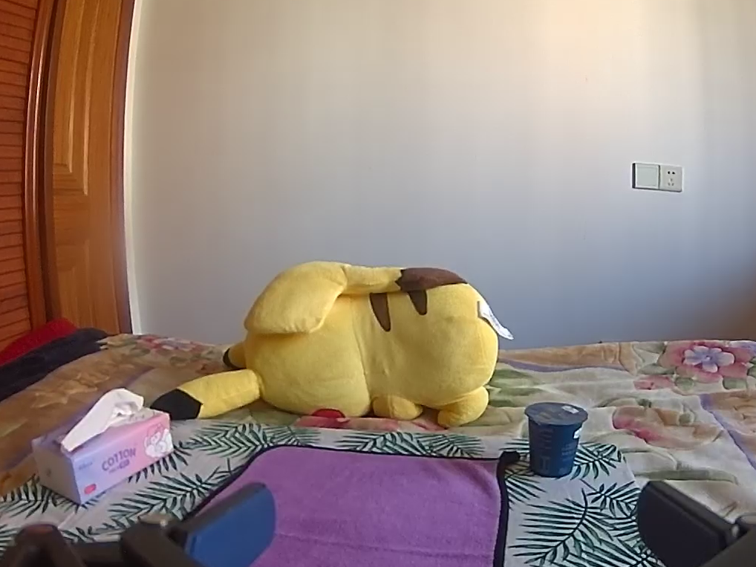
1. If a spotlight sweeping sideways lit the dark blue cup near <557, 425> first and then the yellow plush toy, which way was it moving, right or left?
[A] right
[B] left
B
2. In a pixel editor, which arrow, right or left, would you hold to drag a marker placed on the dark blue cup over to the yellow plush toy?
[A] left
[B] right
A
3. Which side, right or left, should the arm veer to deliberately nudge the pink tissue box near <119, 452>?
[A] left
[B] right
A
